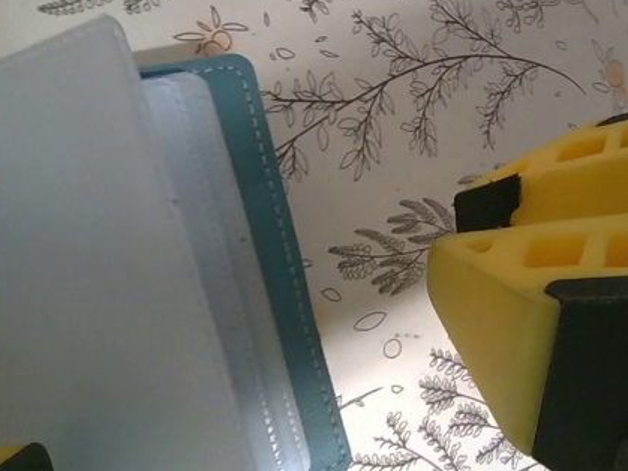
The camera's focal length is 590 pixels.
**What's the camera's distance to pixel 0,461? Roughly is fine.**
approximately 0.08 m

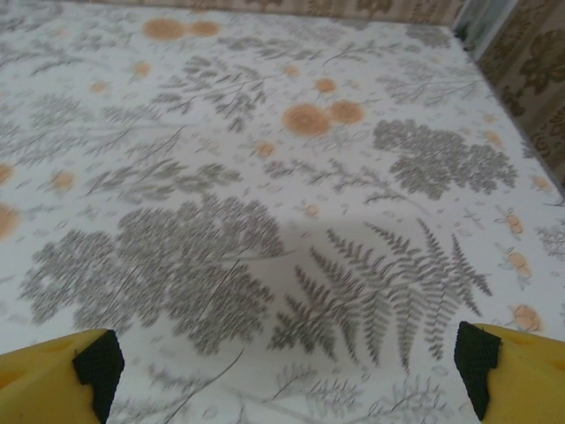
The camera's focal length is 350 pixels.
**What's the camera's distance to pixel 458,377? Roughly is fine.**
approximately 0.20 m

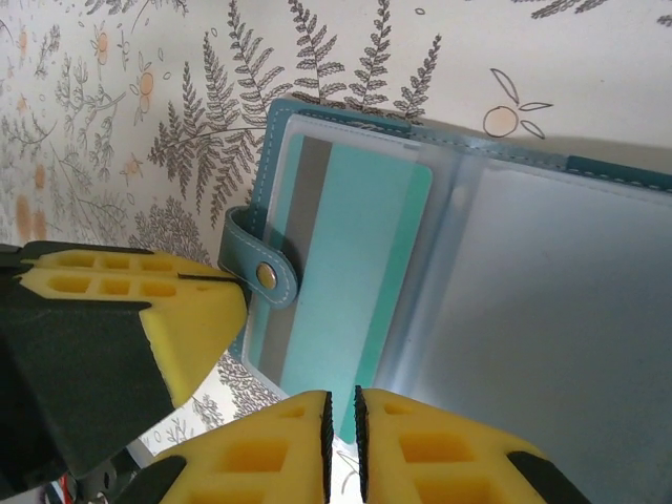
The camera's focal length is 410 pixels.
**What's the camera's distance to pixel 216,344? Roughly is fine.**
approximately 0.13 m

